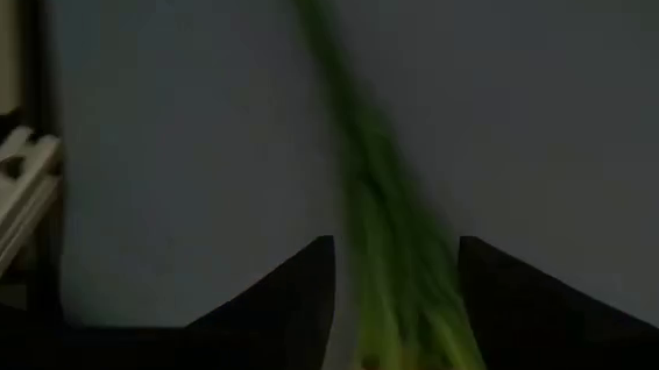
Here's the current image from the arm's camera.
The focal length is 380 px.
Query: Is the gap between the fingertips and the green stem near (x=384, y=268) smaller than 9cm?
Result: yes
